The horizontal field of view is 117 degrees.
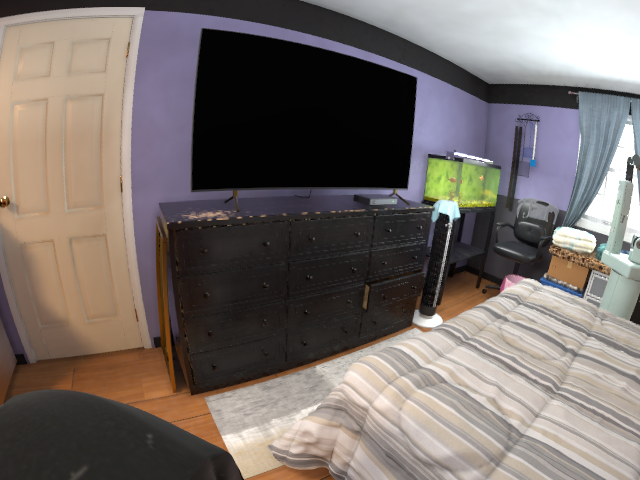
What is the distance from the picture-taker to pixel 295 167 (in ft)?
5.306

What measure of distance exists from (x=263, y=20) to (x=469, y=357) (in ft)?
6.661

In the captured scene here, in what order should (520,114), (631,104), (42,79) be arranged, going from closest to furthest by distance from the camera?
(42,79) < (631,104) < (520,114)

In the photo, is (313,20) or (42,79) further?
(313,20)

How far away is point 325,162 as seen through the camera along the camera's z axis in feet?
5.580

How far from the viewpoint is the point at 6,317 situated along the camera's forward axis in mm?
1163

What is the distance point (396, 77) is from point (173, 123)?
137.3cm

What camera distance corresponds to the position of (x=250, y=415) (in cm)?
136.5

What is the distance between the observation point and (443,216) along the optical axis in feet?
7.116

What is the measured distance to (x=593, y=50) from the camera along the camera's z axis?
4.278ft

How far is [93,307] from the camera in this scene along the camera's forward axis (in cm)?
151.2

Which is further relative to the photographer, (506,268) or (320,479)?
(506,268)

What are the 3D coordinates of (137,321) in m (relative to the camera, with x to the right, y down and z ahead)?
(-1.130, 0.505, 1.680)

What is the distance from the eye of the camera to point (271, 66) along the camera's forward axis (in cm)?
138.5

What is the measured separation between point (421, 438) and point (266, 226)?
1068mm

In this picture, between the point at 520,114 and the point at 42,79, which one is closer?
the point at 42,79

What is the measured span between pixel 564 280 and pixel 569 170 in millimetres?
1110

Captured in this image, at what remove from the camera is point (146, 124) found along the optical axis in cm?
142.6

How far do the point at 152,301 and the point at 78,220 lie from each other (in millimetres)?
660

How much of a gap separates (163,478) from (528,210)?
3.382 meters

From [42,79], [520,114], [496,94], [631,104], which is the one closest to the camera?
[42,79]

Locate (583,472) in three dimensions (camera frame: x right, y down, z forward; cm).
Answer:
(63.3, 55.8, 41.2)

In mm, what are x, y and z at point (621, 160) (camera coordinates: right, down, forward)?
(4870, -1284, 3301)
